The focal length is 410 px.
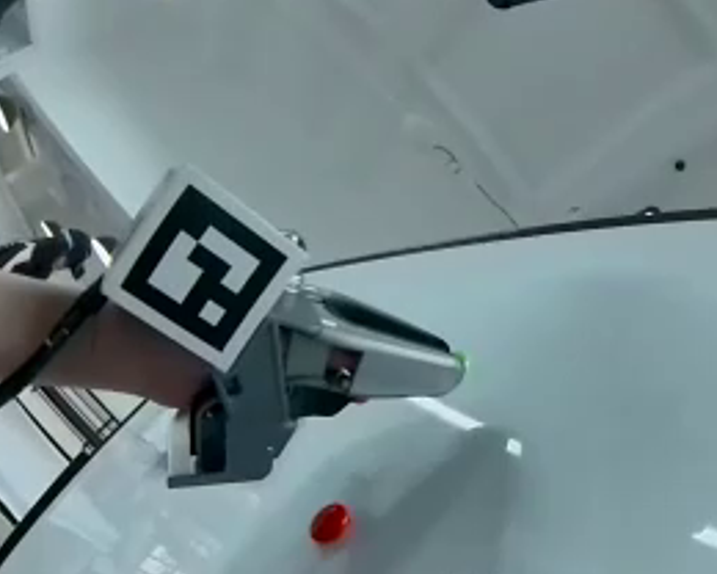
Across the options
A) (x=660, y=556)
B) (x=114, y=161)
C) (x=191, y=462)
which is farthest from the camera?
(x=114, y=161)

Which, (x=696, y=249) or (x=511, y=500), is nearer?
(x=511, y=500)

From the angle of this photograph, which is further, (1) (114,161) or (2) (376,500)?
(1) (114,161)

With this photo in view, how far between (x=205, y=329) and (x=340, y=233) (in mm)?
3016

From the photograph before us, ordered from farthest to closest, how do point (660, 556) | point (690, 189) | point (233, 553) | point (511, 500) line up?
point (690, 189)
point (233, 553)
point (511, 500)
point (660, 556)

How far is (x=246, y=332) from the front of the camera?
187 mm

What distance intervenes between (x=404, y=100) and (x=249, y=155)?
50.50 inches

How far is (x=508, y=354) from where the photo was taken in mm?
312

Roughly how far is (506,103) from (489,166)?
1.333ft

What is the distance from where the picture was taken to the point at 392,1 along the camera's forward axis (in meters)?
2.385

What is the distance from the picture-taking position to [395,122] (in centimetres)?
255.9

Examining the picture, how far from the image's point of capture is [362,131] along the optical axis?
270.7 centimetres

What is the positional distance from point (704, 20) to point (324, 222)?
260.8cm

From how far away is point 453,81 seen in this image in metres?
2.403

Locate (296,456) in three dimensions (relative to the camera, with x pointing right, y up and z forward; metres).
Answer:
(-0.059, -0.145, 0.350)

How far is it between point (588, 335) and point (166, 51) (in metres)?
3.854

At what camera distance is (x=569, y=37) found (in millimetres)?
1853

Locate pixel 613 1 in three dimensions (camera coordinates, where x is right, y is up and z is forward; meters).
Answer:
(1.094, 1.433, 1.620)

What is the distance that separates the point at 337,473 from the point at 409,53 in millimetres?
2677

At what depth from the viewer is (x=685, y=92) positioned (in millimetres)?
1566

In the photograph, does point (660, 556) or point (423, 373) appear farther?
point (423, 373)

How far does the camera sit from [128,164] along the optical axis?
3.595m

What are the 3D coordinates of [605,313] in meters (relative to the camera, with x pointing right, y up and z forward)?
(0.193, -0.015, 0.291)
